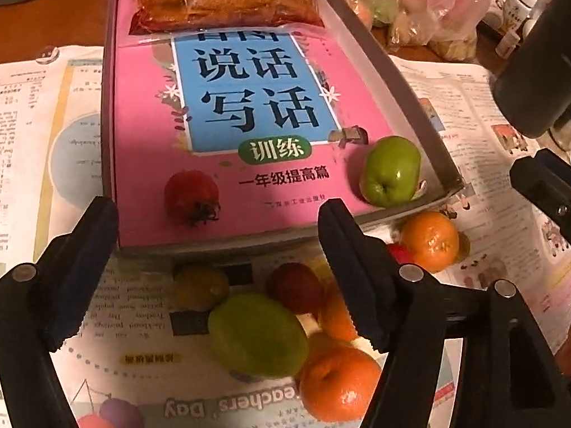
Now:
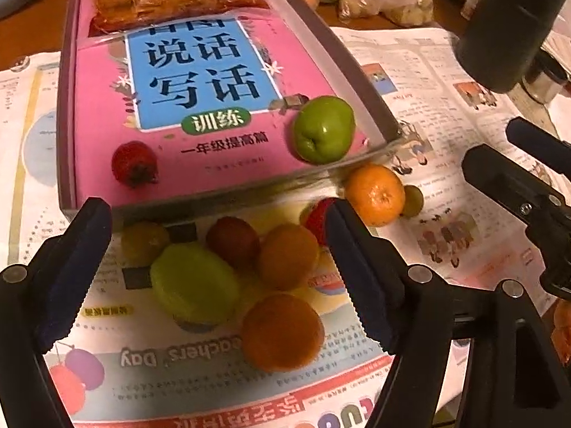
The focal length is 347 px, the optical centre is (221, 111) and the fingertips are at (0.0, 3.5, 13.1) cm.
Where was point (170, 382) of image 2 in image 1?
out of view
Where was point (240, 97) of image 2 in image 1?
[300, 124]
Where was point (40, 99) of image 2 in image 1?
[71, 101]
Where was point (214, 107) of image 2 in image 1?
[273, 134]
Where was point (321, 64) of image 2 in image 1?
[377, 95]
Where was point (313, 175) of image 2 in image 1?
[371, 217]
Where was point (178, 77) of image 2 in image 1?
[232, 94]
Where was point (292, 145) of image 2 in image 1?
[356, 185]
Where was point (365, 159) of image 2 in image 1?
[429, 208]
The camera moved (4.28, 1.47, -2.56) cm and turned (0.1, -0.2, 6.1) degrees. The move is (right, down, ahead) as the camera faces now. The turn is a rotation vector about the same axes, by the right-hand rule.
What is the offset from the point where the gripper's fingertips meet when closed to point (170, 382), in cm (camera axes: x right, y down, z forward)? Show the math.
In image 1: out of view, so can't triangulate
Estimated depth ~ 14.1 cm
Right of the camera ~ -2.7 cm
Down from the camera ~ 14.4 cm
From the fingertips = (right, down, depth) - fingertips = (-2.7, 14.4, 14.1) - (0.0, 3.5, 13.1) = (-2.7, 10.9, 1.0) cm
Would the fingertips close on that exact spot? no
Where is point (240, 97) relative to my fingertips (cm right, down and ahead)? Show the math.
In image 1: (300, 124)
Lens distortion: small
Without the rotation = (300, 124) rotated by (-0.1, 0.2, -6.1) degrees = (302, 116)
Parallax in x = 302 - 240 = 62 px
Pixels from centre = 302 - 221 = 81 px
Depth = (focal length * move right - pixels from centre * move ahead) / parallax = (347 * 4.28 - 81 * (-2.56)) / 62 = (1485.16 - (-207.36)) / 62 = 1692.52 / 62 = 27.3 cm
Right of the camera = (x - centre x) * depth / focal length = (240 - 221) * 27.3 / 347 = 1.5 cm
Down from the camera = (y - centre y) * depth / focal length = (97 - 111) * 27.3 / 347 = -1.1 cm
From the fingertips = (right, down, depth) - fingertips = (1.5, -1.1, 27.3) - (0.0, 3.5, 13.1) = (1.5, -4.6, 14.2) cm
Would the fingertips close on that exact spot? no
